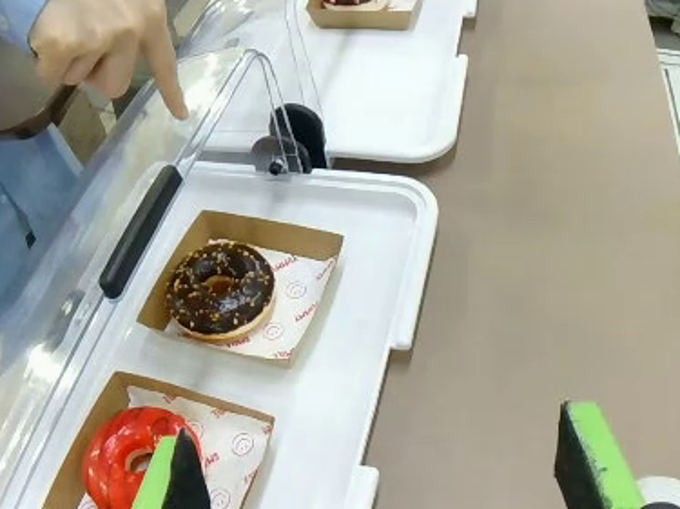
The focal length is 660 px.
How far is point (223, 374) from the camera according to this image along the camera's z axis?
20.28 inches

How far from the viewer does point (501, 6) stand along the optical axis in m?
0.832

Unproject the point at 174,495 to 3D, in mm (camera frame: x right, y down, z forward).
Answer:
(-31, 46, 116)

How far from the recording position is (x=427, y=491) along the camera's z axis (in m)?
0.444

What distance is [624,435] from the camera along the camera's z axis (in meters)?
0.450

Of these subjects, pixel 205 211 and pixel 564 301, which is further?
pixel 205 211

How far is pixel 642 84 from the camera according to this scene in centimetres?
70.0

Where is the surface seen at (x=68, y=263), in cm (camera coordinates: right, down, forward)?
(-16.2, 0.6, 36.9)

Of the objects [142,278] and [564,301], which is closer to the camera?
[564,301]

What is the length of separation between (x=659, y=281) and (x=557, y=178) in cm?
14.8

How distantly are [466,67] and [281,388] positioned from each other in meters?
0.414

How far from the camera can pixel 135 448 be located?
0.445m

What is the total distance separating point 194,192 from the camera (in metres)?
0.645

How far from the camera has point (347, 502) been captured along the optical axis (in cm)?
42.4

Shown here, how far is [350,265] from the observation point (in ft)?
1.875

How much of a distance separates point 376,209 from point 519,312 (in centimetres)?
16.5

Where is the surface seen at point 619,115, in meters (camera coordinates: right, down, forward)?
(0.308, -0.152, 0.670)

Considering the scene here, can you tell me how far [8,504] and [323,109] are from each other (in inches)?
20.93

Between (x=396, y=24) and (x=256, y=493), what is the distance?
59.0 centimetres

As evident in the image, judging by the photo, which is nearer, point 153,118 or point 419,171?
point 153,118

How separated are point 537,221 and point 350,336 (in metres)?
0.208

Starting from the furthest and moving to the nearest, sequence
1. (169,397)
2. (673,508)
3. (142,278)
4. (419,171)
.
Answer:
(419,171) > (142,278) > (169,397) > (673,508)

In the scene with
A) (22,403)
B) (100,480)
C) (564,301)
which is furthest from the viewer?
(564,301)
